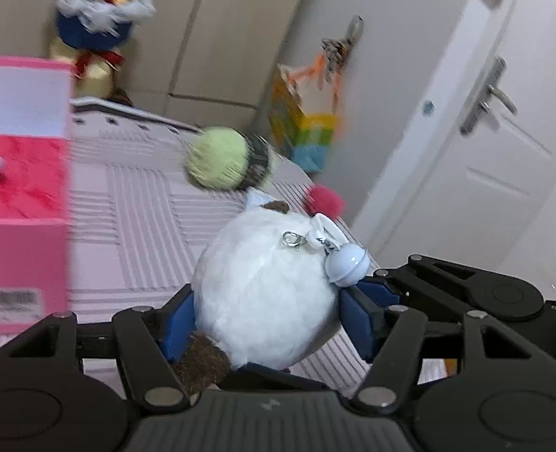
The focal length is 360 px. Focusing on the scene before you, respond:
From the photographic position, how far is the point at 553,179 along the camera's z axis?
1.164 meters

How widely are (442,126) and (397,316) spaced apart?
0.818m

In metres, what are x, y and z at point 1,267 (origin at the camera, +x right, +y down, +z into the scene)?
(-0.158, 0.026, 0.164)

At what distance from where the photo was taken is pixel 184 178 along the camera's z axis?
1.506 ft

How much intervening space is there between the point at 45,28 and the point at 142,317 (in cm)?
106.9

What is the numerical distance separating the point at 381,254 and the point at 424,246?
16.9cm

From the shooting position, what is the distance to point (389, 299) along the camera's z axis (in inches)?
7.14

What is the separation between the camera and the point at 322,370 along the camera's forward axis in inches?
12.10

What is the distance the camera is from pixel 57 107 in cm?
36.6

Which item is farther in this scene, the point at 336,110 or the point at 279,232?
the point at 336,110

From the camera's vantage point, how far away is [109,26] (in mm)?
656

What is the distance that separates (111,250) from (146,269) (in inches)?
1.54

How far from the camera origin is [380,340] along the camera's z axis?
110mm

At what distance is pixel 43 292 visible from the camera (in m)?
0.192

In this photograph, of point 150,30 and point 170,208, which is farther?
point 150,30

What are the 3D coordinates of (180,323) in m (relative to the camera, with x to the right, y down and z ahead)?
(-0.034, 0.035, 0.122)

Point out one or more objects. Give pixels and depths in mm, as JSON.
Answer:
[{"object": "small bell", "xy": [345, 268], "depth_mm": 148}, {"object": "striped table", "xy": [128, 218], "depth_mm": 364}, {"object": "door", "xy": [504, 114], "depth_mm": 839}, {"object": "bouquet", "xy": [99, 18], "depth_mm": 617}, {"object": "pink pompom", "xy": [325, 201], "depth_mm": 516}, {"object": "green yarn ball", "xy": [223, 160], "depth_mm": 425}]

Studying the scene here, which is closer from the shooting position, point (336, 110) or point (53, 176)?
point (53, 176)
